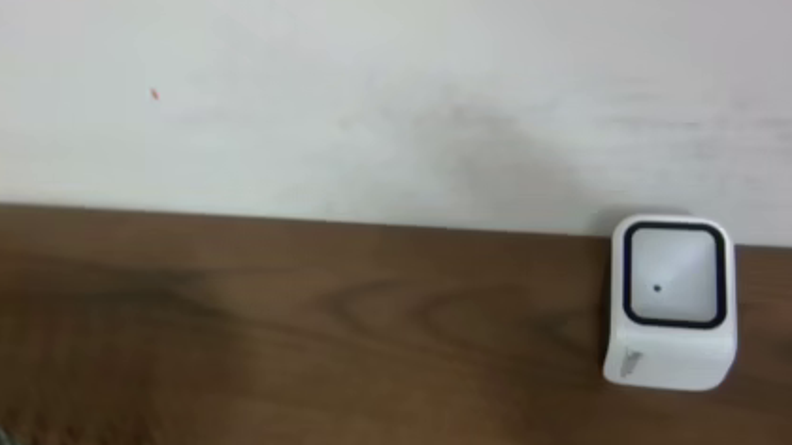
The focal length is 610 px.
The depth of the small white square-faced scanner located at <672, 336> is 0.458 meters.
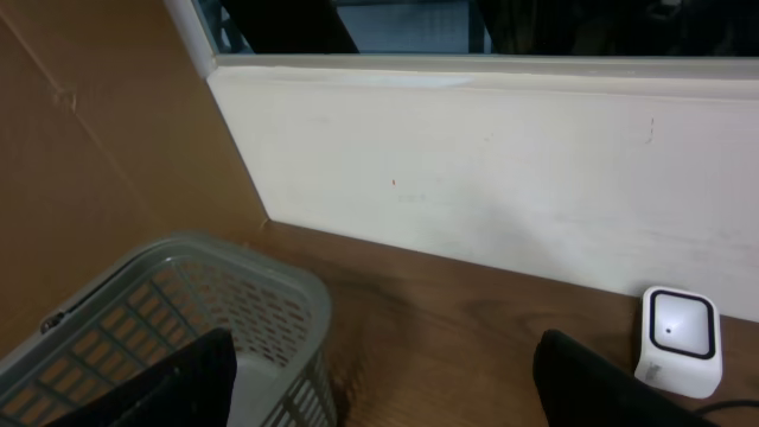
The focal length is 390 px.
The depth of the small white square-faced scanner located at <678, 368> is 0.495 meters.
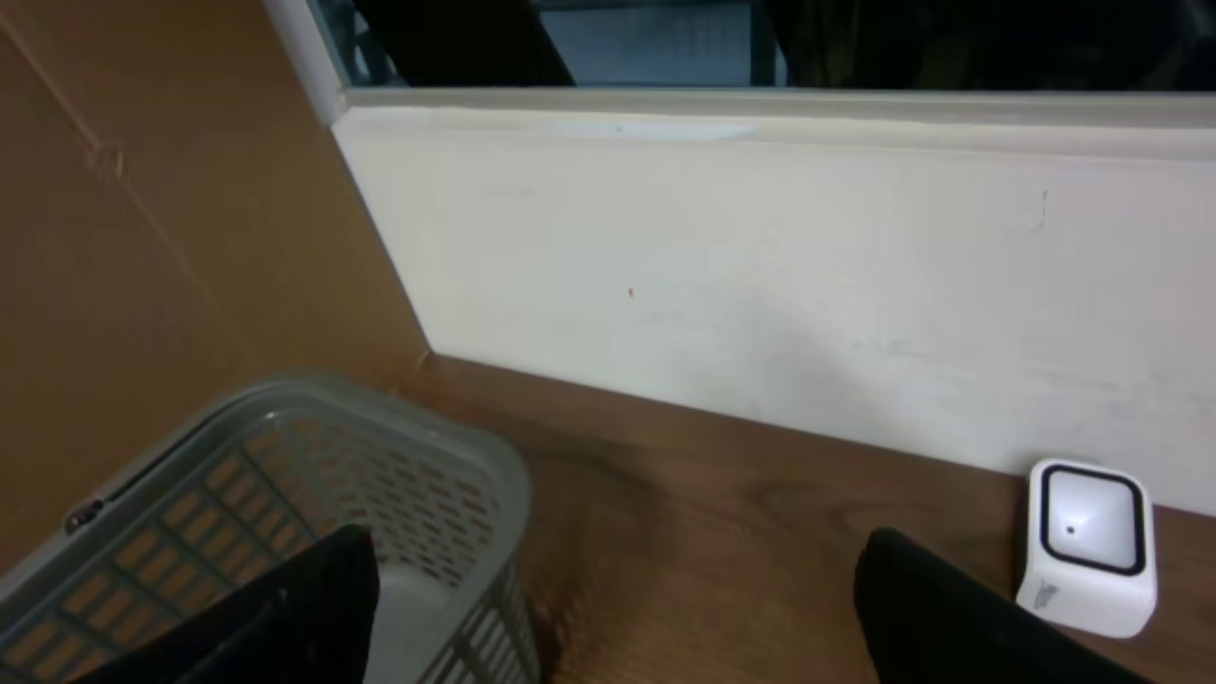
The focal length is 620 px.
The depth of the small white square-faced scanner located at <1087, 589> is 0.496 meters.
